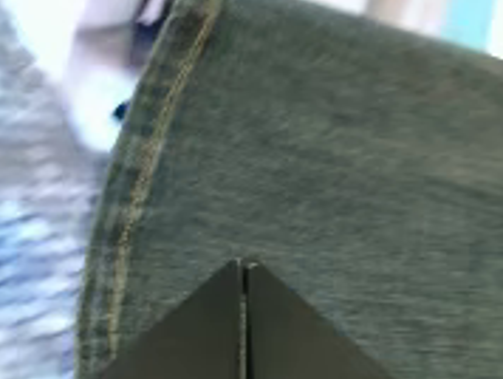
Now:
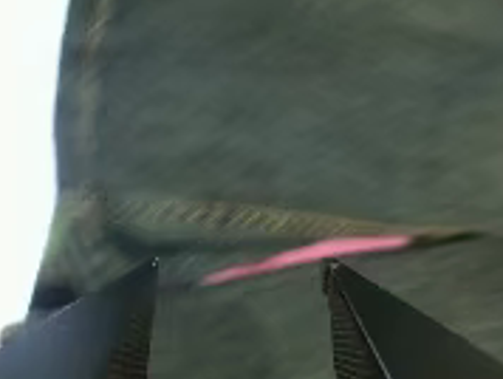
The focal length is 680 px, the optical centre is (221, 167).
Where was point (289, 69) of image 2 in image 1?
[319, 240]
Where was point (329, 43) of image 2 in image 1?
[356, 211]
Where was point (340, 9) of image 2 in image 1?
[366, 176]
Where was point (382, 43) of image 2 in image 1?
[408, 208]
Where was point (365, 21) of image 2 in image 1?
[391, 186]
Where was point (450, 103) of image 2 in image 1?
[478, 265]
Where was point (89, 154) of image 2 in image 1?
[117, 347]
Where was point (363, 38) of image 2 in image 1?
[389, 203]
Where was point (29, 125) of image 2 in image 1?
[54, 319]
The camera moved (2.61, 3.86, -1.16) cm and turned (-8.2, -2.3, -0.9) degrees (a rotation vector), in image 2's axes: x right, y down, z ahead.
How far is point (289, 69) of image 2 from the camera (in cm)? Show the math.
In image 1: (319, 240)
Lens distortion: small
Without the rotation = (319, 240) rotated by (8.2, 2.3, 0.9) degrees = (346, 144)
Parallax in y = 144 − 69 = 75 px
Pixels from centre = 144 − 167 = -23 px
Depth = (focal length × move down − pixels from centre × move ahead) ÷ parallax = (680 × 3.86 − (-23) × (-1.16)) ÷ 75 = (2624.8 − 26.68) ÷ 75 = 2598.12 ÷ 75 = 34.6 cm
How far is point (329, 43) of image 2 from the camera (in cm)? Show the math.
In image 1: (356, 211)
Lens distortion: small
Without the rotation = (356, 211) rotated by (8.2, 2.3, 0.9) degrees = (385, 116)
Parallax in y = 116 − 43 = 73 px
Pixels from centre = 116 − 167 = -51 px
Depth = (focal length × move down − pixels from centre × move ahead) ÷ parallax = (680 × 3.86 − (-51) × (-1.16)) ÷ 73 = (2624.8 − 59.16) ÷ 73 = 2565.64 ÷ 73 = 35.1 cm
